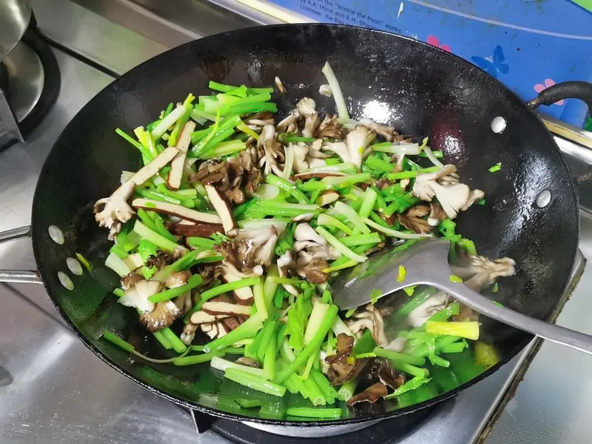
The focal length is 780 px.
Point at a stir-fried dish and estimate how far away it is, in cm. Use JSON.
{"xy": [285, 245], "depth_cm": 53.2}
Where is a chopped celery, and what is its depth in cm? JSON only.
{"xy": [309, 346], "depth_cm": 48.8}
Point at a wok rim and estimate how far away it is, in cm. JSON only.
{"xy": [283, 421], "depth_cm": 43.2}
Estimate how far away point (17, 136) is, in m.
0.641
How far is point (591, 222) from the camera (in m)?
0.600
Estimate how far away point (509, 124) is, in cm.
54.3
